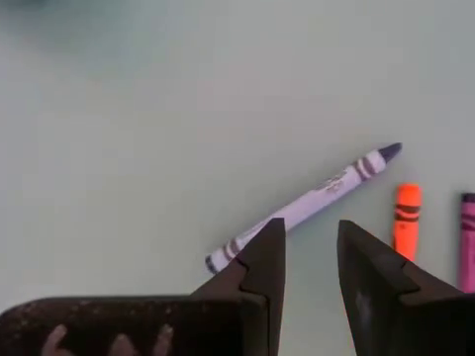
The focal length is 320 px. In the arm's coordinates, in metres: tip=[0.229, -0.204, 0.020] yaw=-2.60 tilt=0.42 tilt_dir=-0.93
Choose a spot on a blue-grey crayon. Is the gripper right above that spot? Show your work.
Blue-grey crayon: pixel (300, 207)
Where the gripper would land: (308, 226)
Error right in the picture ≈ -0.004 m
Error up in the picture ≈ 0.008 m
Picture right, in the arm's axes = (cos(yaw), sin(yaw)) = (cos(-2.60), sin(-2.60)) = (-0.857, -0.516)
Picture up, in the arm's axes = (-sin(yaw), cos(yaw)) = (0.516, -0.857)
Move = error right × picture right + error up × picture up = -0.004 × (-0.857, -0.516) + 0.008 × (0.516, -0.857) = (0.008, -0.005) m
New position = tip + move = (0.229, -0.204) + (0.008, -0.005) = (0.237, -0.209) m
Distance to move = √(0.008² + (-0.005)²) = 0.009 m
Lined up (within 0.02 m)? 0.009 < 0.02, so yes
